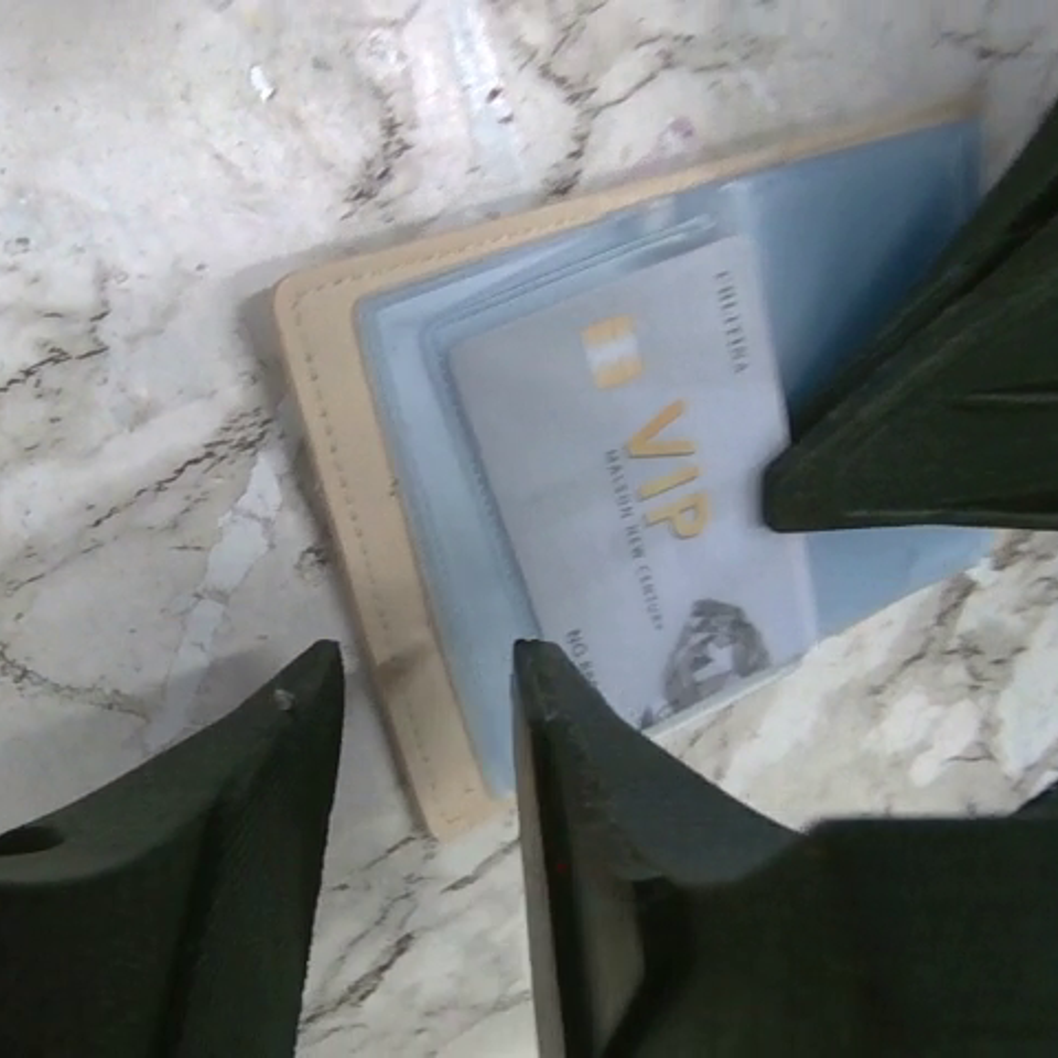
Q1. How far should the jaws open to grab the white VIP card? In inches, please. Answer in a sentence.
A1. Width-wise, the white VIP card comes in at 2.1 inches.

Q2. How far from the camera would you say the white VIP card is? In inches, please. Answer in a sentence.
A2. The white VIP card sits 6.4 inches from the camera.

